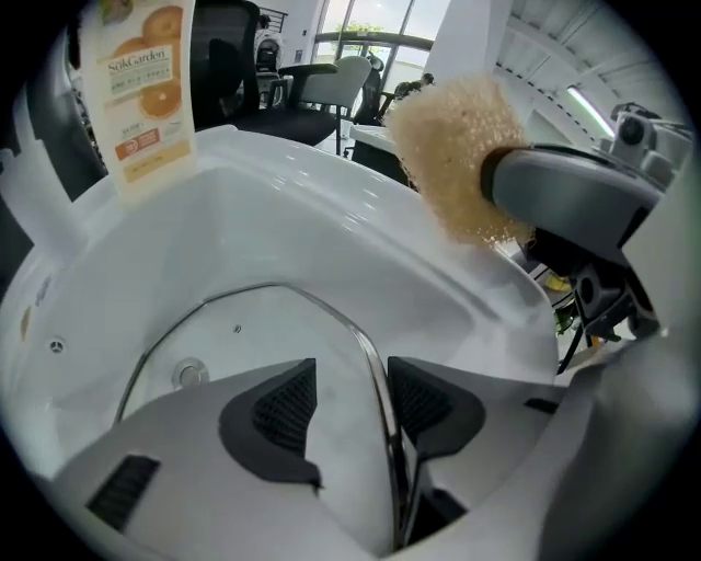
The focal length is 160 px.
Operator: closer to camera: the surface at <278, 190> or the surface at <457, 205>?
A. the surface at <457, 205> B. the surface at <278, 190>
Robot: A.
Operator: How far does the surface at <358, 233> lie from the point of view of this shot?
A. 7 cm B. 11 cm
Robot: B.
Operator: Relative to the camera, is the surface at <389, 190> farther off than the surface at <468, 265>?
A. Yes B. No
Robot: A.
